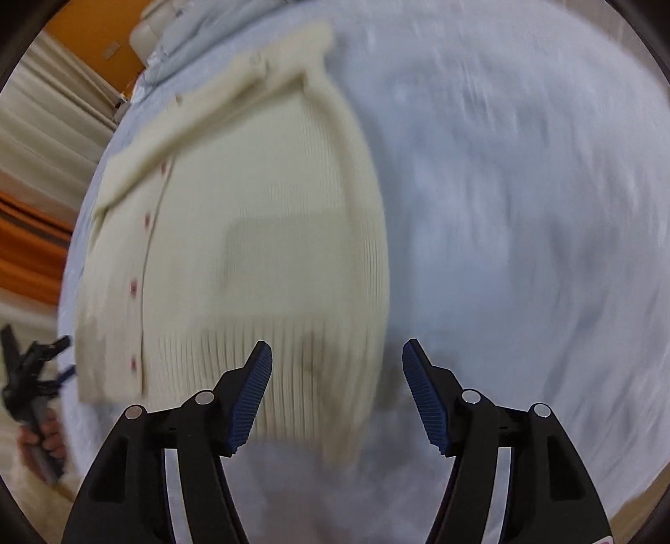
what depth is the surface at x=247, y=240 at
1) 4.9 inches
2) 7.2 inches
2)
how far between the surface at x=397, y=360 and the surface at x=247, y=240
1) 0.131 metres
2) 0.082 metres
1)
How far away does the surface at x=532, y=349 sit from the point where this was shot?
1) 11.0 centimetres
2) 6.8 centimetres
1)
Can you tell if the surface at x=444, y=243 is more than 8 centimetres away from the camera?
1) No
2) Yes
2)
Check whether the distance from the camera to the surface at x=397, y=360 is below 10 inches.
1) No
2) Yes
2)
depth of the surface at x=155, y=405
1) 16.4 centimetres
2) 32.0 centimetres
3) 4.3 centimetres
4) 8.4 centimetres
1)
